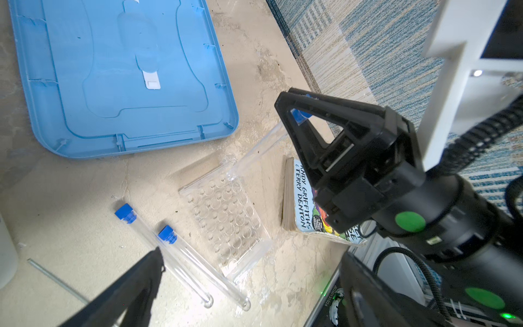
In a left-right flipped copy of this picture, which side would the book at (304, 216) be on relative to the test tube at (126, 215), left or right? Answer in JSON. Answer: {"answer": "left"}
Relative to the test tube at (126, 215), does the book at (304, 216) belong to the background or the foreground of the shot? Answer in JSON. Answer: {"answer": "the background"}
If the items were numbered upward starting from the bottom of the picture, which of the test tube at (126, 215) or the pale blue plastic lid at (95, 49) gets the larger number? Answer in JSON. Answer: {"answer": "the pale blue plastic lid"}
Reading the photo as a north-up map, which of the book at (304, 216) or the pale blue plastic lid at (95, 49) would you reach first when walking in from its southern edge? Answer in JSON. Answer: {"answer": "the book"}
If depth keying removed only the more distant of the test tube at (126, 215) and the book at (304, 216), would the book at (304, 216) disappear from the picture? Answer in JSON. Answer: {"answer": "yes"}
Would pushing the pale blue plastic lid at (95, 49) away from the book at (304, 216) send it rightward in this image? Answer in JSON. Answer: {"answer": "no"}
